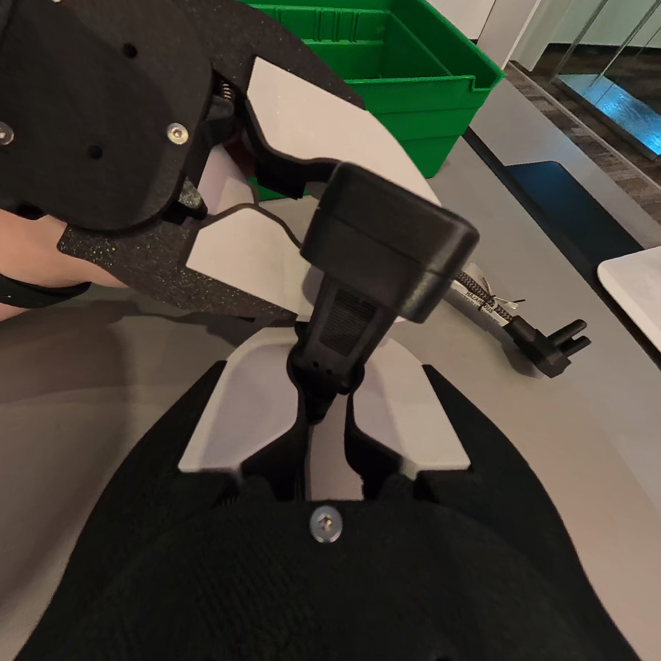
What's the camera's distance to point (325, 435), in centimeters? It's 19.0 centimeters away.
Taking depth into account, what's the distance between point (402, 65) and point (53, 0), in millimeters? Looks like 387 millimeters.
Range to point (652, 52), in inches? I'd estimate 123.0 inches.
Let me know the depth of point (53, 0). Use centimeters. 7.3 centimeters.
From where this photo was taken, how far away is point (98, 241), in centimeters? Roughly 8.3 centimeters.
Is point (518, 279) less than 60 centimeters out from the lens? yes
